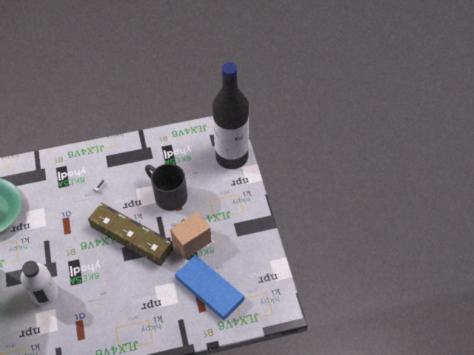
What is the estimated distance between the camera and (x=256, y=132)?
2.784 meters

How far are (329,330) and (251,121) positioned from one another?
88.3cm

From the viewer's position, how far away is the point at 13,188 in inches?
63.33

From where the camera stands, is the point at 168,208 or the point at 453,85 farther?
the point at 453,85

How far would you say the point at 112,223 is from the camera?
1533 mm

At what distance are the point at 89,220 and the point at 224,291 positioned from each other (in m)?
0.327

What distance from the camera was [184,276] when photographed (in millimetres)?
1482

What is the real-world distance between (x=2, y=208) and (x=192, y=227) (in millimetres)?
435

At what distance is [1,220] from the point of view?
1.581 m

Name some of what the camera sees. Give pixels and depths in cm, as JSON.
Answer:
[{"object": "mug", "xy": [168, 182], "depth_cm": 162.3}, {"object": "box", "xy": [131, 234], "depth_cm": 151.9}]

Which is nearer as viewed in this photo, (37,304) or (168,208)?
(37,304)

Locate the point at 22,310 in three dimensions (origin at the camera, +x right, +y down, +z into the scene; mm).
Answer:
(-433, 269, 1470)

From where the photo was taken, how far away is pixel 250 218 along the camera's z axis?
1.580m

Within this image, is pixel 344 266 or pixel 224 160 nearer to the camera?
pixel 224 160

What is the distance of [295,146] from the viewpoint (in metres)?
2.746

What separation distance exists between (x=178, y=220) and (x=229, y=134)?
21.8 cm

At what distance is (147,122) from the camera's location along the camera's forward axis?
2.817 metres

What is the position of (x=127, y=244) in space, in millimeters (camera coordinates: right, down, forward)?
(-229, 141, 1525)
